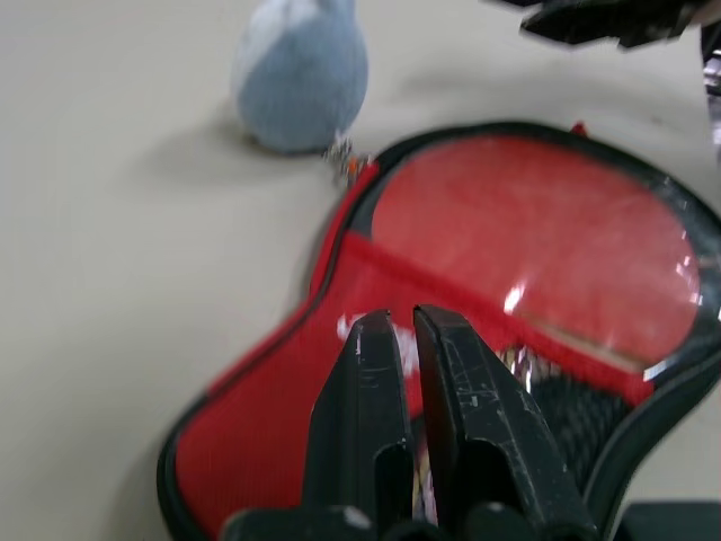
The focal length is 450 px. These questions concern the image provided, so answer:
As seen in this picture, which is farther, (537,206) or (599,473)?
(537,206)

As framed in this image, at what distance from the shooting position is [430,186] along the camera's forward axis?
0.709ft

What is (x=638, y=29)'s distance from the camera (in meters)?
0.214

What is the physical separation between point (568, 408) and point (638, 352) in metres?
0.044

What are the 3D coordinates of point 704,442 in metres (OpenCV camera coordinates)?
(0.115, 0.057, 0.147)

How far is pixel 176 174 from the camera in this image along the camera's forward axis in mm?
220

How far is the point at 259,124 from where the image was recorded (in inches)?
9.05

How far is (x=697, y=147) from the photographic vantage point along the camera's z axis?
0.948 feet

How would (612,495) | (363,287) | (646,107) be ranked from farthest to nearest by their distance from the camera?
(646,107), (363,287), (612,495)

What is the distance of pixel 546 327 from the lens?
0.549ft

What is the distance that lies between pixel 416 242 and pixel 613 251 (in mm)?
93

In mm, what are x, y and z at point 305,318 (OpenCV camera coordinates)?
(-20, 16, 158)

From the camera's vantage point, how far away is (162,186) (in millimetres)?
212

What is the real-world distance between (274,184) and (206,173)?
0.035 meters

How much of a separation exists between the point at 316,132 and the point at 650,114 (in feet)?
0.811

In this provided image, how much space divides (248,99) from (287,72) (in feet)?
0.084

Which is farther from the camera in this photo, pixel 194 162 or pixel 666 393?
pixel 194 162

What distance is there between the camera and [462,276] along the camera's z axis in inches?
7.06

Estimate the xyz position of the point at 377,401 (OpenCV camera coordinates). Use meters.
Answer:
(0.002, 0.019, 0.064)

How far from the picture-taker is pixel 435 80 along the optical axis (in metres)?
0.314

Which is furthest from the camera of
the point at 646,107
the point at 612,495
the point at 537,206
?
the point at 646,107

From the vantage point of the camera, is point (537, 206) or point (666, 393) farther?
point (537, 206)

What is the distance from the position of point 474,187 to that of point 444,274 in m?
0.064
